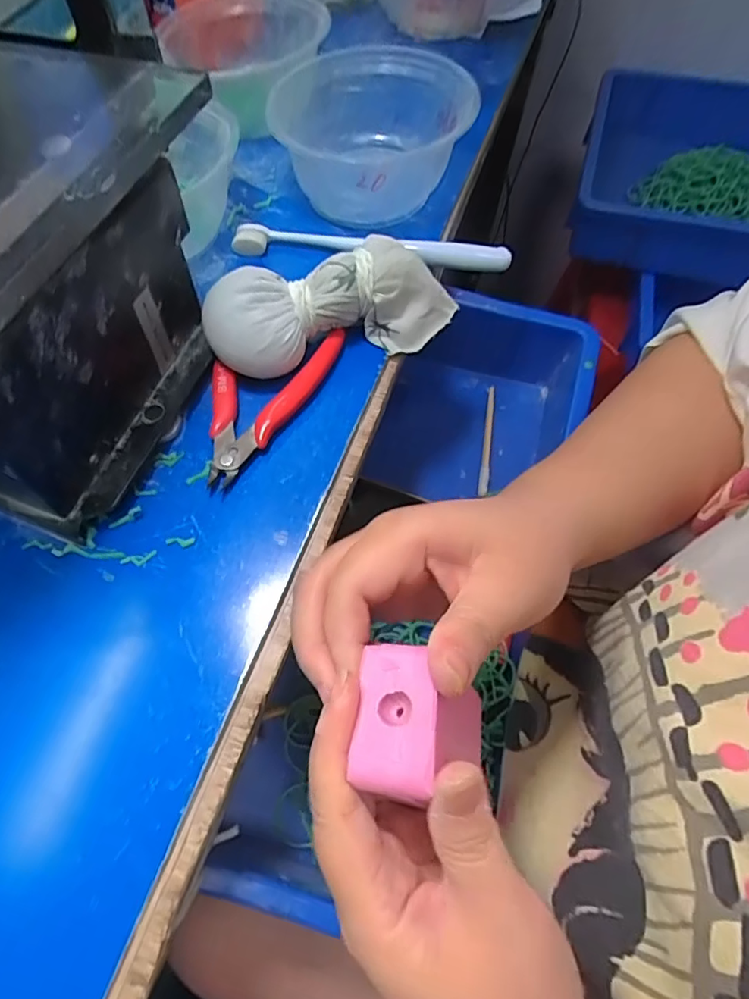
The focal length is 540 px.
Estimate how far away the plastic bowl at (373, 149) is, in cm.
37.1
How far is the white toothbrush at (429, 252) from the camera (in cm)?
35.9
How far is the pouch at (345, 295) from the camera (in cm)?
31.3
